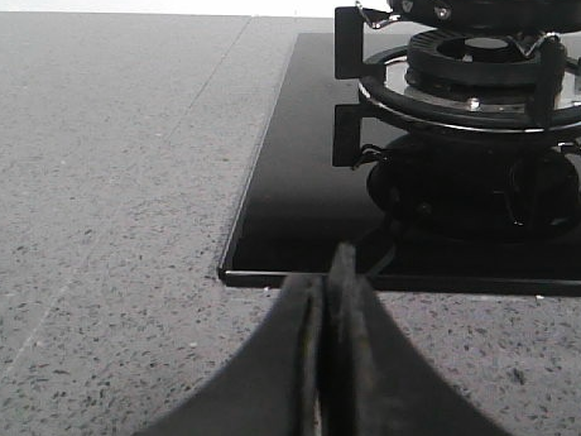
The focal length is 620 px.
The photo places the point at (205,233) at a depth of 28.8 cm.
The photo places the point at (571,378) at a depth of 20.3 cm.
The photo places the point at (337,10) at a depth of 40.2 cm.
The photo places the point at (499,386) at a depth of 20.1 cm.
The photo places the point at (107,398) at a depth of 20.4 cm.
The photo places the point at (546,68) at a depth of 35.0 cm.
